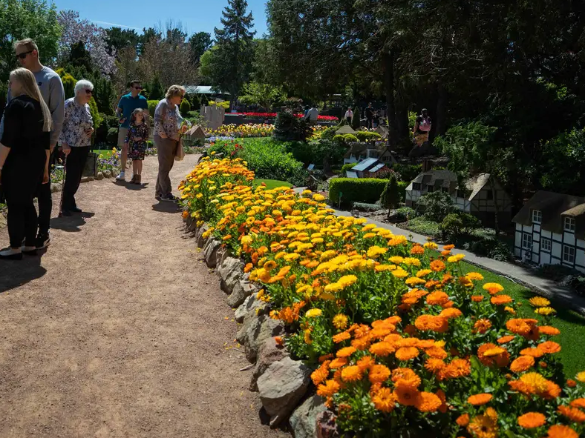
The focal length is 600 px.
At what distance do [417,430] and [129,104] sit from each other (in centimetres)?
1083

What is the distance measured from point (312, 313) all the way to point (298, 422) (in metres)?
0.65

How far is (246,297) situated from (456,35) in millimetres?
6629

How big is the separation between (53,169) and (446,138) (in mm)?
8060

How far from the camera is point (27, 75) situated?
6.03 metres

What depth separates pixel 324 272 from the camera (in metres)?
4.12

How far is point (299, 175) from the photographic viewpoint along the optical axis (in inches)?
554

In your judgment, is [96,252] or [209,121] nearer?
[96,252]

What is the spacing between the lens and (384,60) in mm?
20459

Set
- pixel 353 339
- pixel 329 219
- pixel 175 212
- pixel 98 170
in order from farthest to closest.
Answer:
1. pixel 98 170
2. pixel 175 212
3. pixel 329 219
4. pixel 353 339

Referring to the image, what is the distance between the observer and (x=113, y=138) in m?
20.1

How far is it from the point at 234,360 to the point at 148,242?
381 cm

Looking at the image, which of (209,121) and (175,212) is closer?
(175,212)

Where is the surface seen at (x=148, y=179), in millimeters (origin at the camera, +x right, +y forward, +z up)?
(-3278, 13412, 898)

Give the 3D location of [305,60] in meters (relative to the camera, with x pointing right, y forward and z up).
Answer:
(0.43, 20.69, 5.49)

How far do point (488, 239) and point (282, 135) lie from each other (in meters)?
14.3

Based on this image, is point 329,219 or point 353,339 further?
point 329,219

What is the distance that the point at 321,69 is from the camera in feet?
67.4

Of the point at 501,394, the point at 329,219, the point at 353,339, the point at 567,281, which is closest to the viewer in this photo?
the point at 501,394

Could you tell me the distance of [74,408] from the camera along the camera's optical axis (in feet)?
12.7

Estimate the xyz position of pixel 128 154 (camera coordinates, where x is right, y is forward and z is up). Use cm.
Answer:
(-362, 1291, 142)

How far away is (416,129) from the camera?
26095 mm

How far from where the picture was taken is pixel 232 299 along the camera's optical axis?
5.83 meters
